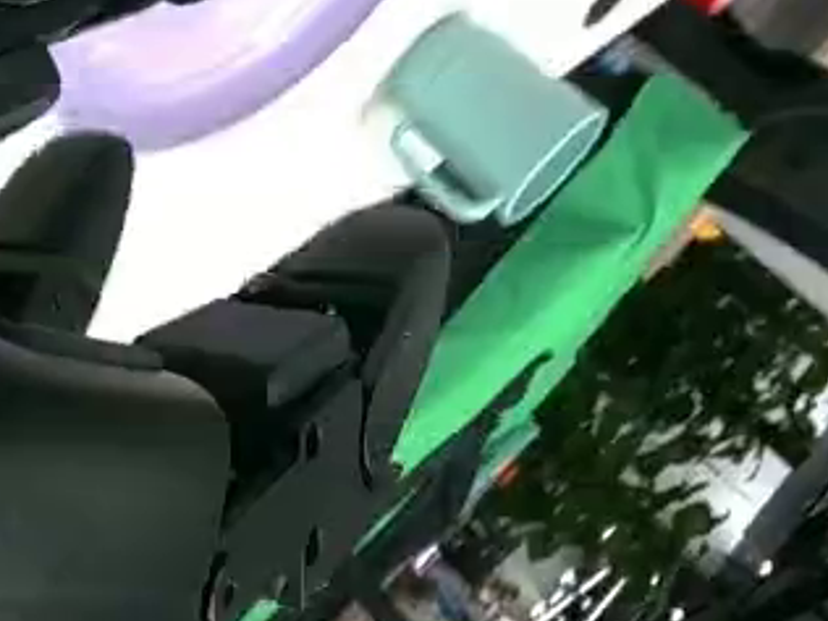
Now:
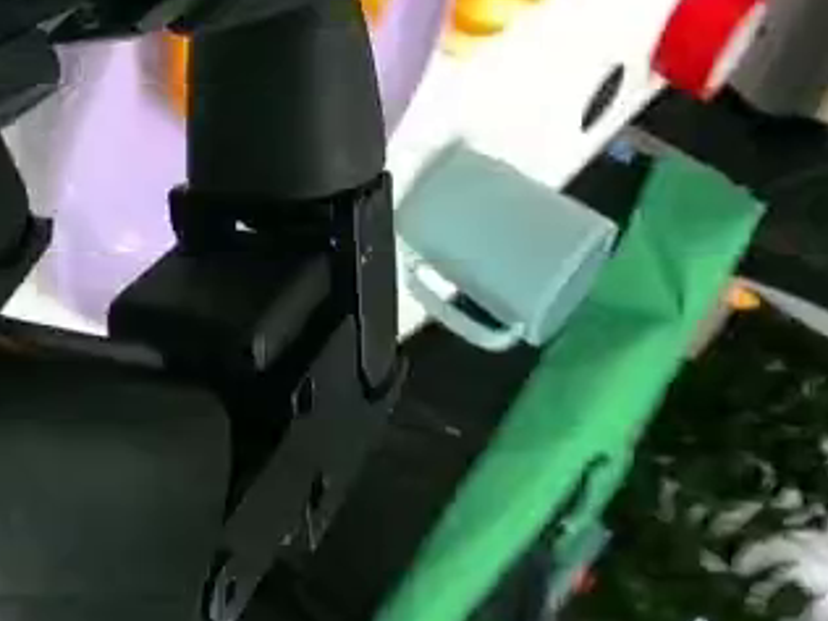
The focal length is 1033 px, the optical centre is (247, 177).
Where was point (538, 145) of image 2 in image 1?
[539, 30]
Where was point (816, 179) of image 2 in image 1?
[801, 117]
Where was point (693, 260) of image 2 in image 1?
[667, 178]
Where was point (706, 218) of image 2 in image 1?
[688, 139]
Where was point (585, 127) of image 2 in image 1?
[588, 23]
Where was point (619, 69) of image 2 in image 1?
out of view
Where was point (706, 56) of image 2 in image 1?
out of view
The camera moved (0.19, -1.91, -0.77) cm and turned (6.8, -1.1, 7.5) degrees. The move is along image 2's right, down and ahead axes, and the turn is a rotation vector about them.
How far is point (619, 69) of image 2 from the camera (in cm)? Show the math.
In image 1: out of view, so can't triangulate
Estimated depth ≈ 76.4 cm
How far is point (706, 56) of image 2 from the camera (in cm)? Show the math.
In image 1: out of view, so can't triangulate
Estimated depth ≈ 78.9 cm
